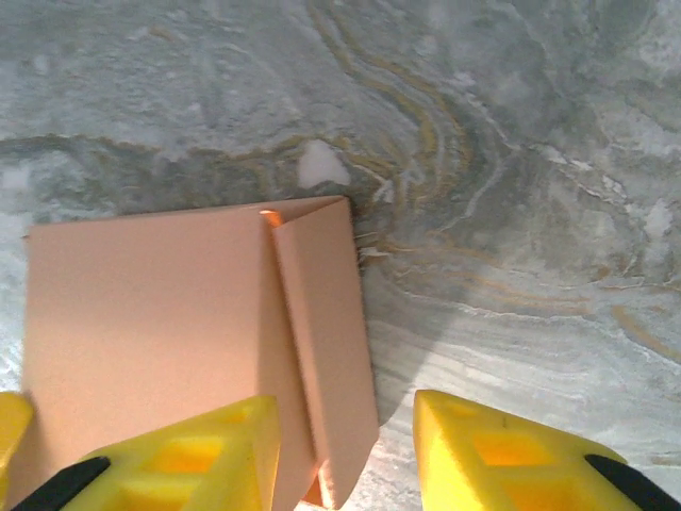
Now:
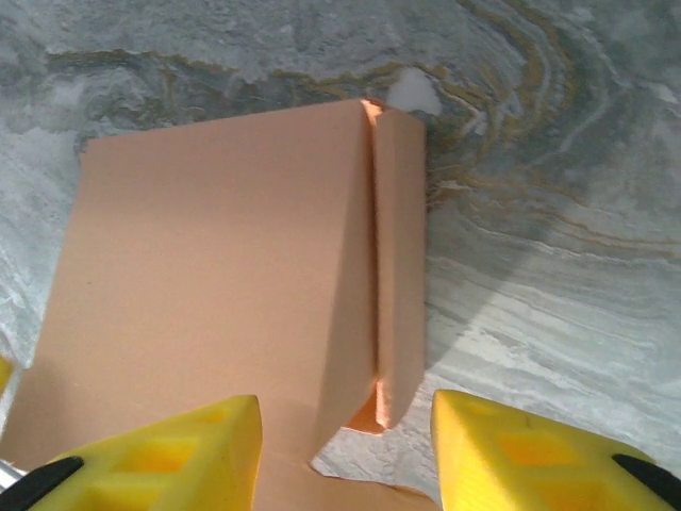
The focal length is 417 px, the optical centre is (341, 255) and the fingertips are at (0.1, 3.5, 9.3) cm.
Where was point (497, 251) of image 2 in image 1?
[425, 314]
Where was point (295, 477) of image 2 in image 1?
out of view
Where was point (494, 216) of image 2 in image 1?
[417, 281]
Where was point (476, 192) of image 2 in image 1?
[395, 257]
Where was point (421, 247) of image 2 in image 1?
[359, 313]
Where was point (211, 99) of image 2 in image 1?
[142, 178]
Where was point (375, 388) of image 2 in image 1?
[316, 475]
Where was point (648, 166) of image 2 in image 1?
[550, 226]
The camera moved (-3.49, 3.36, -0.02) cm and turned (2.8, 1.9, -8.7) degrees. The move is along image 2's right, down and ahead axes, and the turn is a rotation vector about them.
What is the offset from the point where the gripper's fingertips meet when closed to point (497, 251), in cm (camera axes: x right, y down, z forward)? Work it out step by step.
In image 1: (425, 314)
Lens distortion: small
Without the rotation = (425, 314) rotated by (-2.8, -1.9, 8.7) degrees = (400, 346)
Parallax in x = 400 - 497 = -97 px
Pixels from centre = 400 - 341 = 59 px
Depth = (focal length * move right - pixels from centre * move ahead) / parallax = (417 * (-3.49) - 59 * (-0.02)) / (-97) = (-1455.33 - (-1.18)) / (-97) = -1454.15 / (-97) = 15.0 cm
Right of the camera = (x - centre x) * depth / focal length = (497 - 341) * 15.0 / 417 = 5.6 cm
Down from the camera = (y - centre y) * depth / focal length = (251 - 255) * 15.0 / 417 = -0.1 cm
From the fingertips = (right, down, depth) - fingertips = (5.6, -0.1, 15.0) - (0.1, 3.5, 9.3) = (5.5, -3.6, 5.7) cm
Between the fingers? no
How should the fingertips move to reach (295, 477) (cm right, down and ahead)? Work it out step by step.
In image 1: out of view, so can't triangulate
Depth ≈ 11.3 cm
Right of the camera = (x - centre x) * depth / focal length = (295 - 341) * 11.3 / 417 = -1.2 cm
Down from the camera = (y - centre y) * depth / focal length = (477 - 255) * 11.3 / 417 = 6.0 cm
From the fingertips = (right, down, depth) - fingertips = (-1.2, 6.0, 11.3) - (0.1, 3.5, 9.3) = (-1.3, 2.5, 2.0) cm
Between the fingers? no
